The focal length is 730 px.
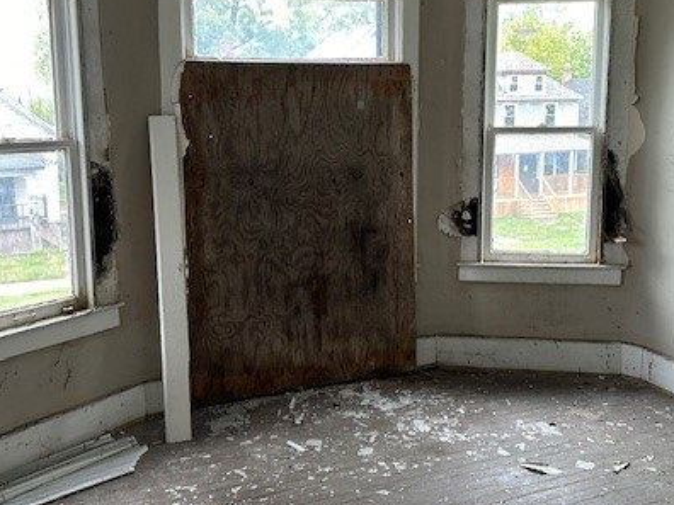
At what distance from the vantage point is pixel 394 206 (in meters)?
3.81

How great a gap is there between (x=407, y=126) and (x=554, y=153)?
794mm

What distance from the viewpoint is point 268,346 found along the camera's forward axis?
12.2 feet

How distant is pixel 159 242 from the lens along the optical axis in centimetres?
327

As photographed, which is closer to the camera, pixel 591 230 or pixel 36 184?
pixel 36 184

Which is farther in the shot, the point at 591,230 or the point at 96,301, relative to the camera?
the point at 591,230

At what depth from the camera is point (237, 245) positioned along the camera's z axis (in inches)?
141

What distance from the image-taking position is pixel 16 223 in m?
3.00

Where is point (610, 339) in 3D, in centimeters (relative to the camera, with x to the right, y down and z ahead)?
(149, 47, 397)

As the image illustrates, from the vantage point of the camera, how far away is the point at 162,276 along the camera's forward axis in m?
3.28

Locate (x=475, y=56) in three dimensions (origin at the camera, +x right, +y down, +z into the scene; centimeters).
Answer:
(72, -102, 372)

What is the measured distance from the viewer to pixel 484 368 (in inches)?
161

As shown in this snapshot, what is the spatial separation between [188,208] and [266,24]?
970 millimetres

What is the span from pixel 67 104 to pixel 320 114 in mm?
1178

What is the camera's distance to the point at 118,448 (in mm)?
3167

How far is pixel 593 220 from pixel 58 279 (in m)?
2.67

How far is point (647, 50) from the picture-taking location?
142 inches

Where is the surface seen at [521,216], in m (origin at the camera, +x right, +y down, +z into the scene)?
(1.00, -0.20, 3.92)

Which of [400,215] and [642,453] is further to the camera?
[400,215]

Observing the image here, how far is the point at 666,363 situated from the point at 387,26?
2.25 m

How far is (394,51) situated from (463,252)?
114 cm
